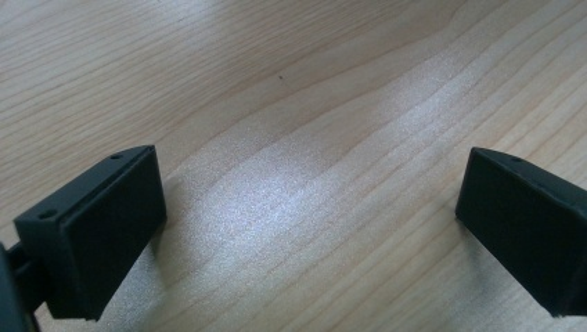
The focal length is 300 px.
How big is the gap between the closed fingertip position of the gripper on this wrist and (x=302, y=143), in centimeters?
0.4

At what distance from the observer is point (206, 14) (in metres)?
0.13

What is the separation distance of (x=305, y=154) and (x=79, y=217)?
0.221ft

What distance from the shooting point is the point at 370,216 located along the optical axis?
0.10 m

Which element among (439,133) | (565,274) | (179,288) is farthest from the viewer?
(439,133)

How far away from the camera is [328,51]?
12.2 centimetres

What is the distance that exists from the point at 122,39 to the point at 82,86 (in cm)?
2.6

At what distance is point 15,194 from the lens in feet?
0.32

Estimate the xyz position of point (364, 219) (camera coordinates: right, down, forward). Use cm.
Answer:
(2.3, 1.7, 9.6)

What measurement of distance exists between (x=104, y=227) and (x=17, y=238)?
0.178ft

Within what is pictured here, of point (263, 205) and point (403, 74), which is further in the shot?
point (403, 74)

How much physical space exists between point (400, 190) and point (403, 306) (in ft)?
0.12

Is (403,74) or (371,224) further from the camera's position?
(403,74)

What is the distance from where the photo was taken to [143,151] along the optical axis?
77 millimetres

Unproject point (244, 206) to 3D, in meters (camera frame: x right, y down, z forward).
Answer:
(-0.016, 0.013, 0.097)

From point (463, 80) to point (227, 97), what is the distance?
0.303 ft

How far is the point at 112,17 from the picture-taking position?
4.97 inches

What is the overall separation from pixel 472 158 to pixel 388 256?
1.47 inches

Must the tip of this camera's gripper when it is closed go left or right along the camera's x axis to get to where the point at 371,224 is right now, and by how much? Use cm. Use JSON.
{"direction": "right", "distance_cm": 2.0}

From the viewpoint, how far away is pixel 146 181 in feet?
0.25

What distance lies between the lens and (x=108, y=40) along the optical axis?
12.1cm

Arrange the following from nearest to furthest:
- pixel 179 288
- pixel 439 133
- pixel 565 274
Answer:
pixel 565 274 < pixel 179 288 < pixel 439 133

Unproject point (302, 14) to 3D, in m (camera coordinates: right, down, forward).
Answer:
(0.004, -0.066, 0.130)

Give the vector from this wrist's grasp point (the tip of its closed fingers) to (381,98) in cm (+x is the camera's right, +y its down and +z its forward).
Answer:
(2.9, -2.1, 0.6)

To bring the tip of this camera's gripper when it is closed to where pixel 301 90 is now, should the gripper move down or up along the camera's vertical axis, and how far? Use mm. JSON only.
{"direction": "up", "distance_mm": 24}

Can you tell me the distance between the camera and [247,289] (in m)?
0.09

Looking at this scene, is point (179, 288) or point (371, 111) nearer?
point (179, 288)
